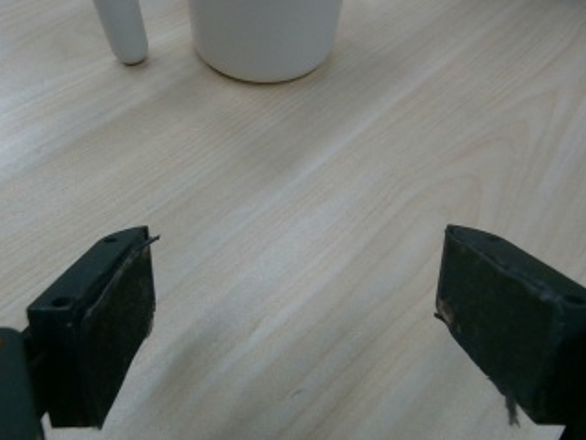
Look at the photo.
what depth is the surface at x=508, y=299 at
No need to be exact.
8cm
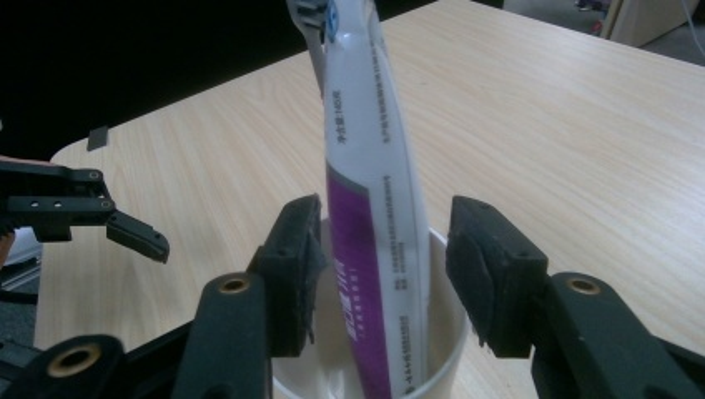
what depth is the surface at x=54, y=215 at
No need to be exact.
20cm
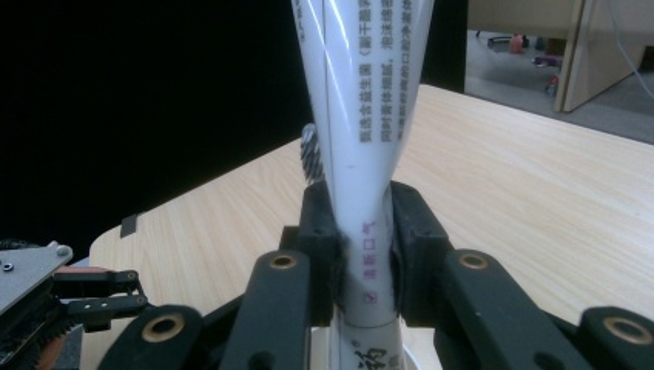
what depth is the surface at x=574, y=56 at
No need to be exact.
151cm
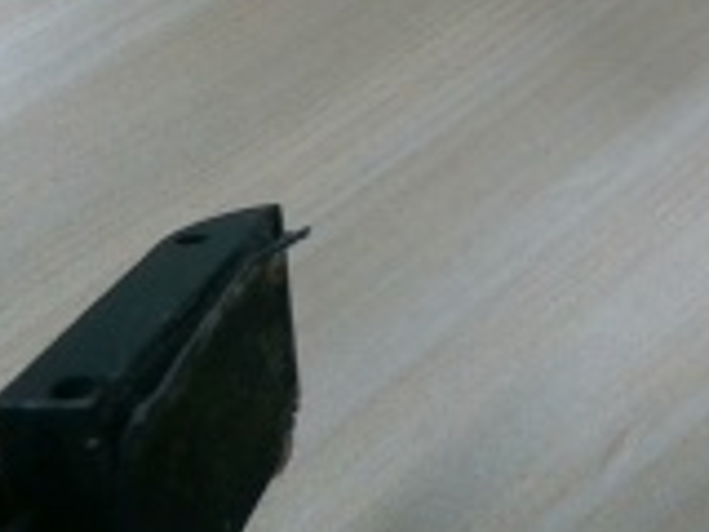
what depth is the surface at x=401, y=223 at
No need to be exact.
15cm
